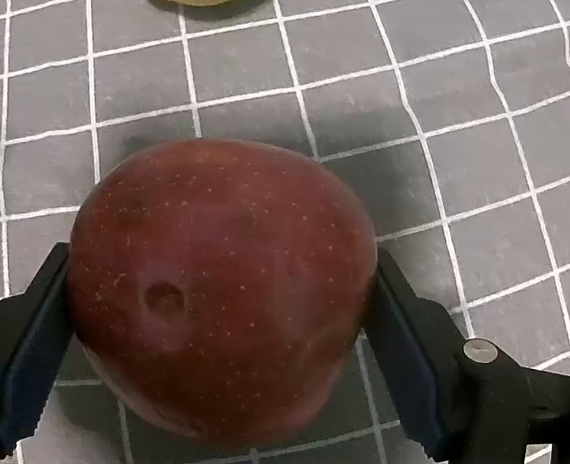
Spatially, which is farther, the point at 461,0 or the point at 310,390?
the point at 461,0

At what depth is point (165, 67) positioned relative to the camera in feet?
0.592

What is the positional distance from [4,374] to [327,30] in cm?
17.1

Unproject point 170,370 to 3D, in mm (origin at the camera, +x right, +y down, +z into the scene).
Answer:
(-19, 25, 82)

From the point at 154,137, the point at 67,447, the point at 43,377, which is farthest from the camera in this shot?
the point at 154,137

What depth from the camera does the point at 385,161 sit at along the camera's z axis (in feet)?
0.568

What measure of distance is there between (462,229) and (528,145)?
0.045 metres

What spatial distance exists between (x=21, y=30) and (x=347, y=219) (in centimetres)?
17.5

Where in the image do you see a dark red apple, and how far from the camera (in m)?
[219, 286], 0.080 m

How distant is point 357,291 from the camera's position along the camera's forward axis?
0.093 m

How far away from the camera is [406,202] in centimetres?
17.1

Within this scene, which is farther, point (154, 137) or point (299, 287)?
point (154, 137)

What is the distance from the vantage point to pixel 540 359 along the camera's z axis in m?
0.161

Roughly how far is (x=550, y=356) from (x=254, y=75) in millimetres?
160

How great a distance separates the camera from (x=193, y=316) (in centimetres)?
8.0

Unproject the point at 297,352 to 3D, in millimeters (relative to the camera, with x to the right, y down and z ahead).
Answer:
(3, 21, 84)

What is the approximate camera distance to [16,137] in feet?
0.561

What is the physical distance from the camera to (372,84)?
7.08 inches
